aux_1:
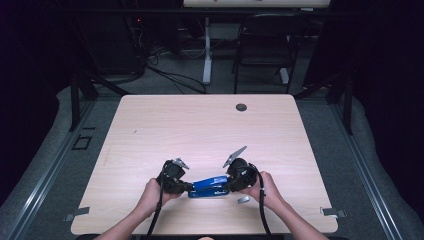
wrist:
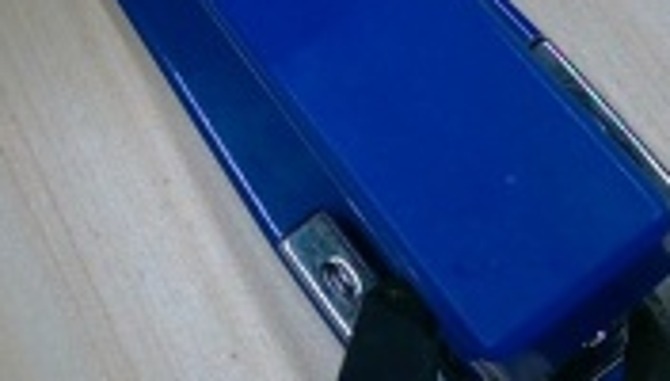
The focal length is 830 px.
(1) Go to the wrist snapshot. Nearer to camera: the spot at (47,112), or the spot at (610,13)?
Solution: the spot at (610,13)
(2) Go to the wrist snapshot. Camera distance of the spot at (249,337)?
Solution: around 145 millimeters
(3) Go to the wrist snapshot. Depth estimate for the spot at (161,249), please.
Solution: around 154 millimeters
